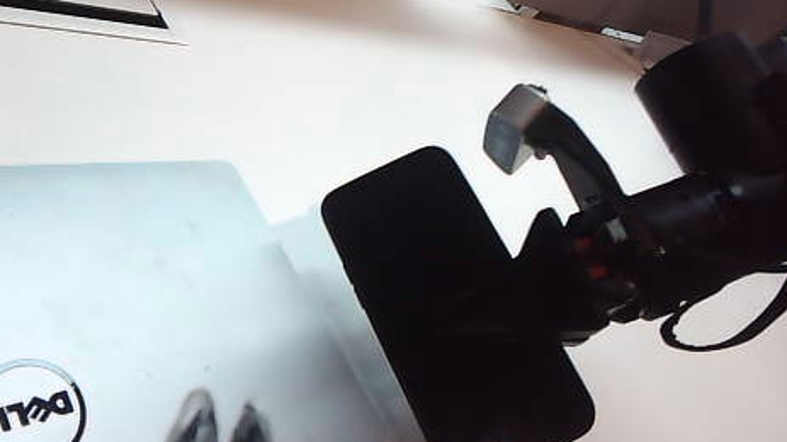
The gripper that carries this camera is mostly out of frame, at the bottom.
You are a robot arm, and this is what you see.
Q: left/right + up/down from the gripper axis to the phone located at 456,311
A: right 8.4 centimeters; down 18.4 centimeters
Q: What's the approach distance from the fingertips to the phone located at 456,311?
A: about 22.3 centimeters
